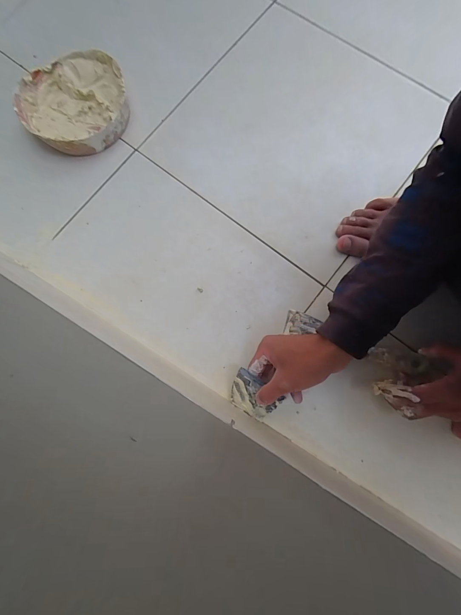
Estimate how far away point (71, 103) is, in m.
0.475
